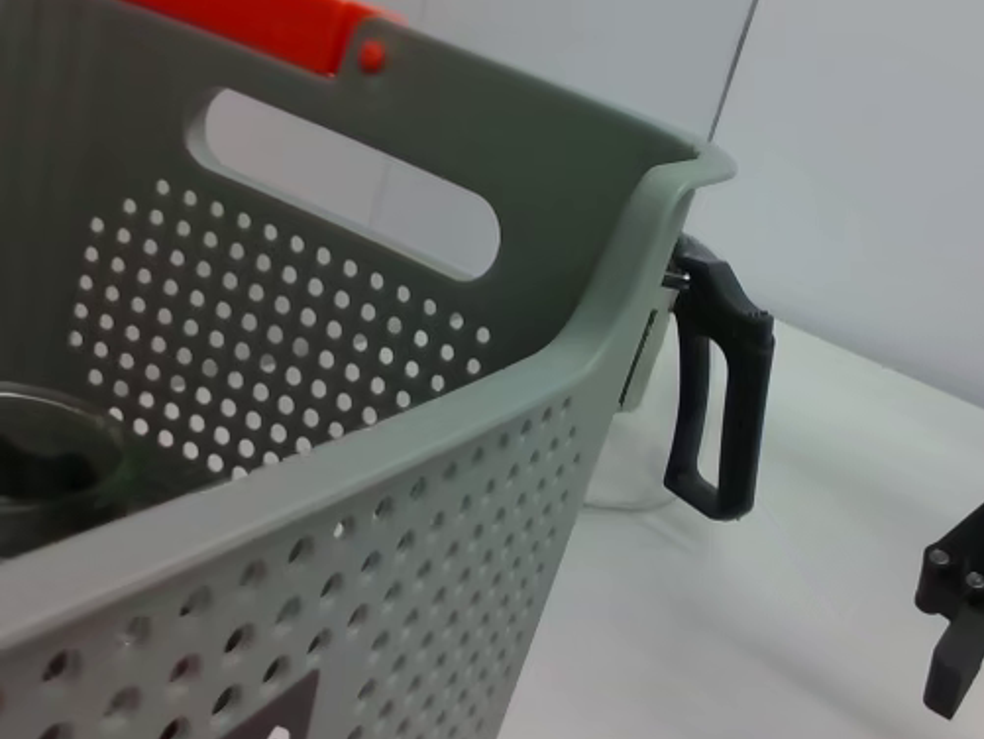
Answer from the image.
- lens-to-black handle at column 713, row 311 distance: 19.2 inches
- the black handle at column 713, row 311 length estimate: 4.3 inches
